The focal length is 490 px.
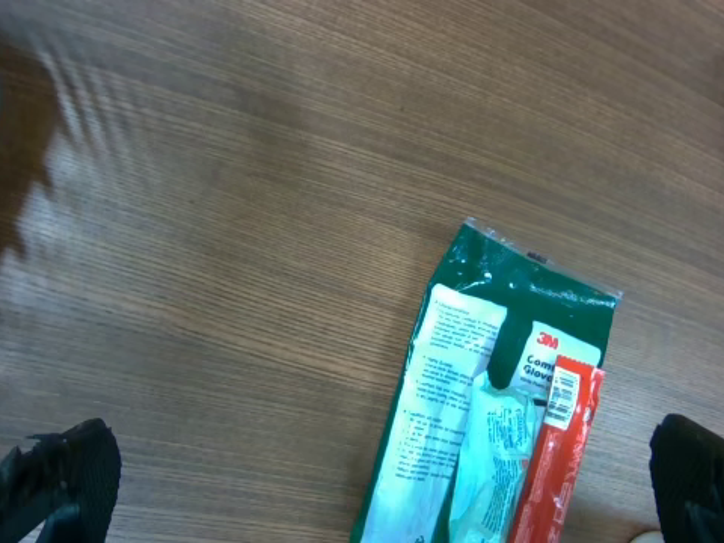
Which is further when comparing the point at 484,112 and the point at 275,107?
the point at 484,112

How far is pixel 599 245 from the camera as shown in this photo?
1.116 feet

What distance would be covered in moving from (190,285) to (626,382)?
0.300m

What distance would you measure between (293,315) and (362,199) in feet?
0.272

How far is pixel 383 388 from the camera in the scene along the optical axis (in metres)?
0.301

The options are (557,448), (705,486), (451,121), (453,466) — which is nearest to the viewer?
(705,486)

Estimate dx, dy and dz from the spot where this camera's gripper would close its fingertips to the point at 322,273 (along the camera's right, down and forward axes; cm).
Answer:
(-2.9, -3.3, 20.3)

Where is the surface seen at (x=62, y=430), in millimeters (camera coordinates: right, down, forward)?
(-155, 83, 264)

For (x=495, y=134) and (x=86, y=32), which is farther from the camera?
(x=495, y=134)

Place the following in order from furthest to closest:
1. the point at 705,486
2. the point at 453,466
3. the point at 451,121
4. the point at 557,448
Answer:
the point at 451,121 → the point at 453,466 → the point at 557,448 → the point at 705,486

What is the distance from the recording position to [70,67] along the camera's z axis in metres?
0.277

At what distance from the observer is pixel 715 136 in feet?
1.210

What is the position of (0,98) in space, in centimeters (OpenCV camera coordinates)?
(-18.9, -9.1, 26.9)

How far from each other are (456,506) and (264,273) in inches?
6.95

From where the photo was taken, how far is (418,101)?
31.9cm

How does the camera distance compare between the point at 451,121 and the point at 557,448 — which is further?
the point at 451,121

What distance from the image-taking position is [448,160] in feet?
1.050

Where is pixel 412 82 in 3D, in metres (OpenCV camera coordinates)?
(0.033, -0.124, 0.318)

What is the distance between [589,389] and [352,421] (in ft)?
0.460

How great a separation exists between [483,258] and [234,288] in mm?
154

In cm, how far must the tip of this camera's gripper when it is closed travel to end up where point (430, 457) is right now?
20.9

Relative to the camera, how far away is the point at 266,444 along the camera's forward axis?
0.284 m

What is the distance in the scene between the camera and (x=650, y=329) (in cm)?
34.5

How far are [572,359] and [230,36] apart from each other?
0.279 metres

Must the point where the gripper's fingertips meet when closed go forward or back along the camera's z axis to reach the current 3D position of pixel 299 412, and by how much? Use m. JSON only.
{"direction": "forward", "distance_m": 0.194}

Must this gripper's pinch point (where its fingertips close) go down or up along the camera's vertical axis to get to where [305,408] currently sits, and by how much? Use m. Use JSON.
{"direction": "down", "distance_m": 0.046}

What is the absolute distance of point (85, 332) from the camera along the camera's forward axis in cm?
26.9
